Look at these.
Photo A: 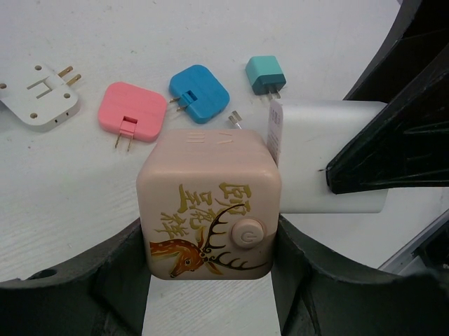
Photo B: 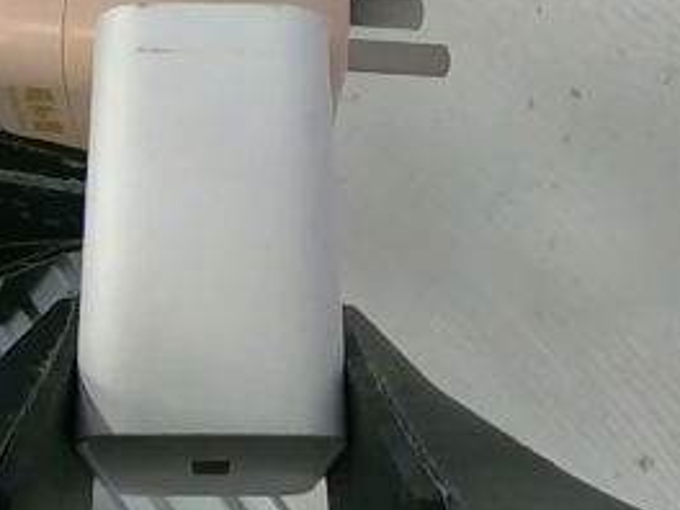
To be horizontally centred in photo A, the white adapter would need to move right.
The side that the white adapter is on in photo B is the left.
